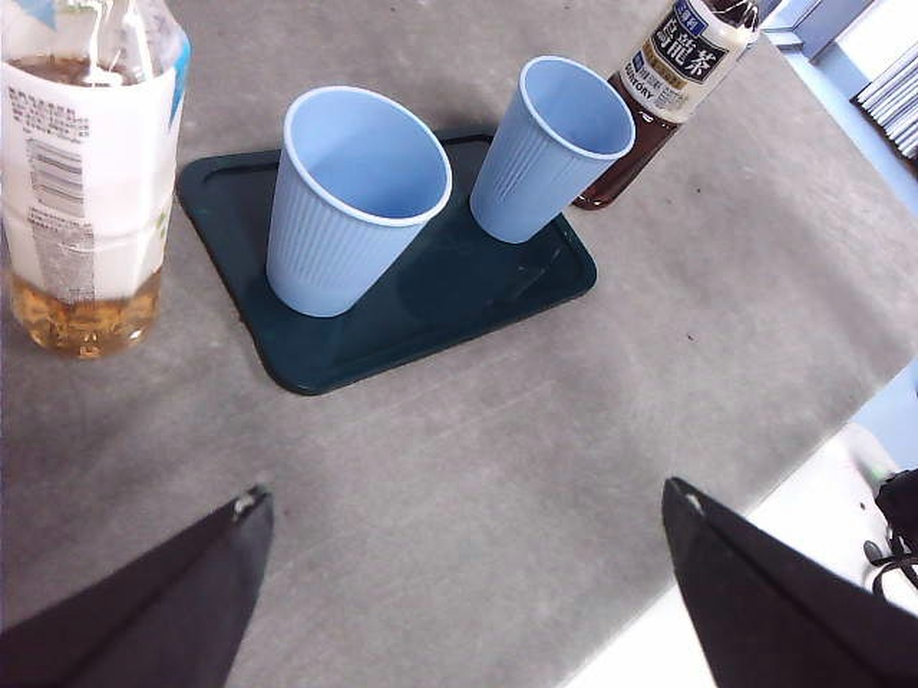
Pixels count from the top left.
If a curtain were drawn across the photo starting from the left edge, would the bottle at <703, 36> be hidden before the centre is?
no
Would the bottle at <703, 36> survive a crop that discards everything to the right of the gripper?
no
